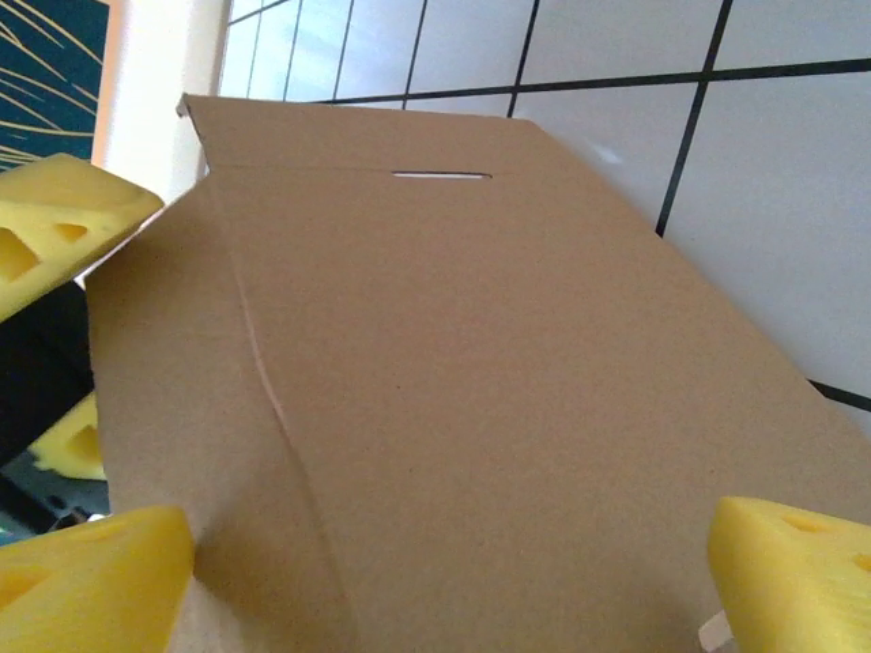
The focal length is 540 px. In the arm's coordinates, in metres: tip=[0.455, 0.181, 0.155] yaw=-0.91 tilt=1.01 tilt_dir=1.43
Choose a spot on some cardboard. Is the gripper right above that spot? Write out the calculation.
Cardboard: pixel (445, 414)
Going straight down, the gripper lands at: (512, 519)
Gap right in the image ≈ -0.018 m
Gap up in the image ≈ 0.021 m
Image right, in the arm's axes = (cos(yaw), sin(yaw)) = (cos(-0.91), sin(-0.91)) = (0.614, -0.790)
Image up, in the arm's axes = (-sin(yaw), cos(yaw)) = (0.790, 0.614)
Move = gap right * image right + gap up * image up = -0.018 * (0.614, -0.790) + 0.021 * (0.790, 0.614) = (0.006, 0.027) m
Target = tip + move = (0.455, 0.181) + (0.006, 0.027) = (0.461, 0.208) m
Distance to move = sqrt(0.006^2 + 0.027^2) = 0.028 m
Lined up (within 0.02 m)? 0.028 >= 0.02, so no
